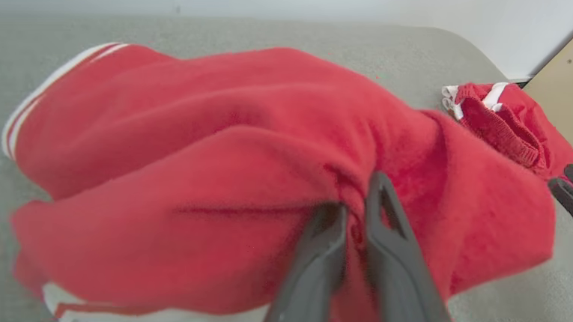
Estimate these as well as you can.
* **distance camera to the spot at pixel x=404, y=71 (centimetres):** 42.9
* **the spot at pixel x=459, y=65 range from camera (centimetres):** 49.6
* **range the spot at pixel x=188, y=51 to the spot at pixel x=492, y=127 (centimetres):** 30.3
